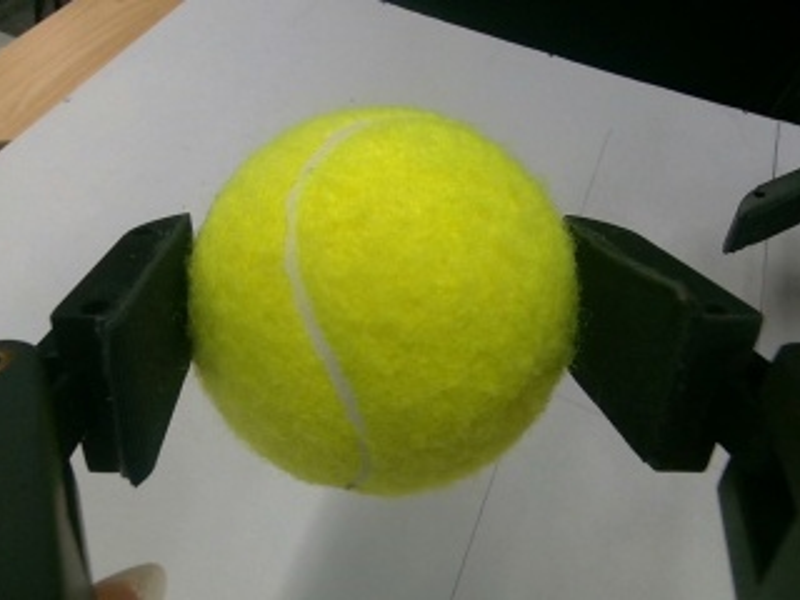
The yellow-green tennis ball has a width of 6.5 cm.
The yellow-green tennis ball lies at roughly 7.6 cm from the camera.
